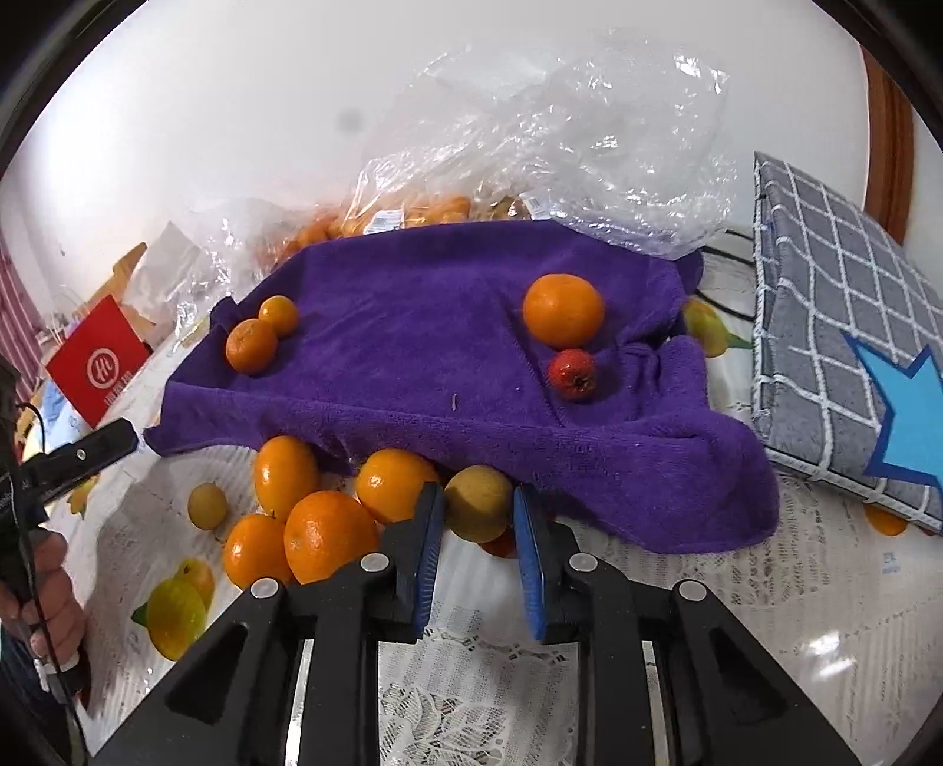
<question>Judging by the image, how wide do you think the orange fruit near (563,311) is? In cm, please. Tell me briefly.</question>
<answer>My estimate is 4.2 centimetres.</answer>
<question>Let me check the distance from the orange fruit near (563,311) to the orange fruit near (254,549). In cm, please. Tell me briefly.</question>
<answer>The distance is about 17.7 centimetres.</answer>
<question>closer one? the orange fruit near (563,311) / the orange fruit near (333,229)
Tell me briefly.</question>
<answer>That would be the orange fruit near (563,311).</answer>
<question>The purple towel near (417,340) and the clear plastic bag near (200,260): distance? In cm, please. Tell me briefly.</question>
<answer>Approximately 37.5 centimetres.</answer>
